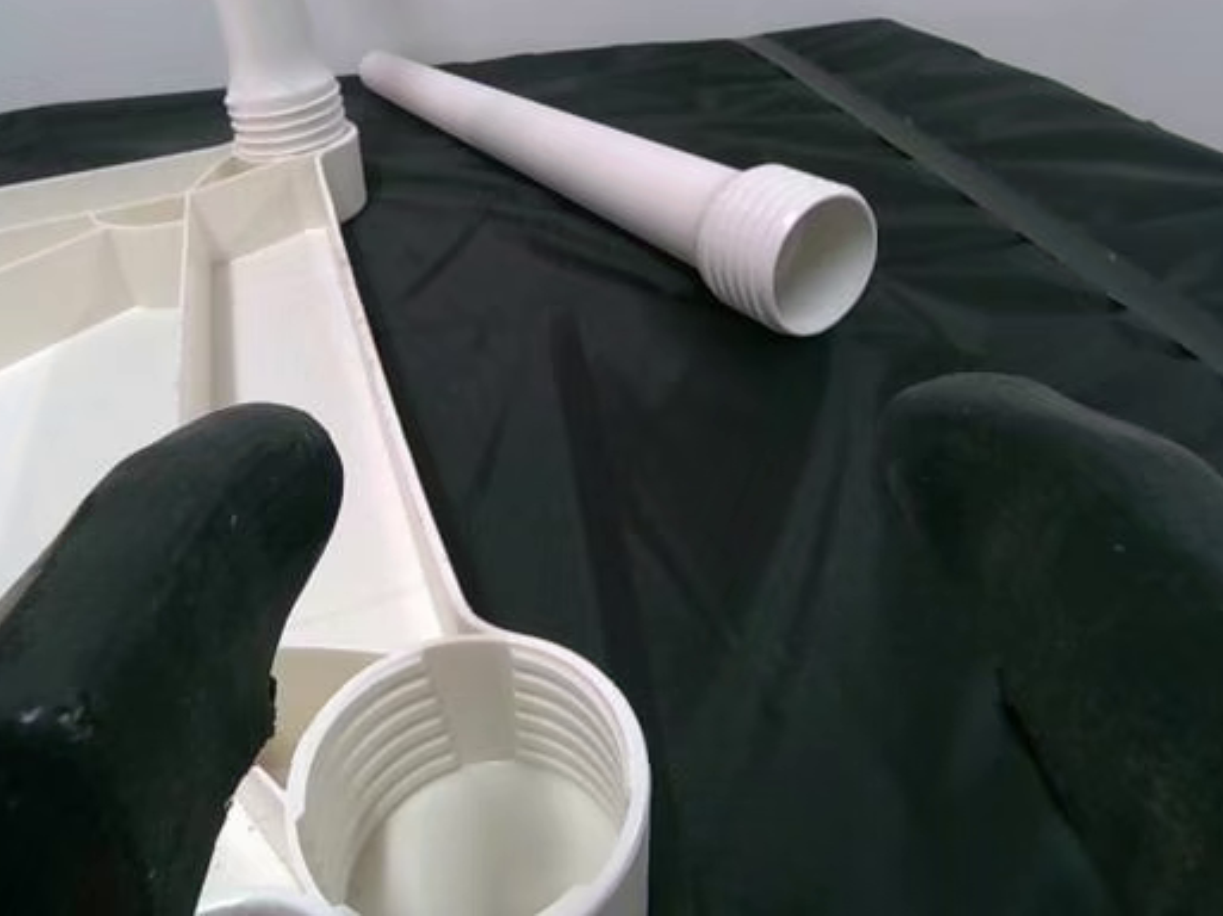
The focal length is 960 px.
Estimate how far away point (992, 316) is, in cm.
32.3
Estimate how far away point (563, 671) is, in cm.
17.1
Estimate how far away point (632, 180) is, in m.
0.355
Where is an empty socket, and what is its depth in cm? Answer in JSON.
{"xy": [461, 774], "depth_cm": 18.6}
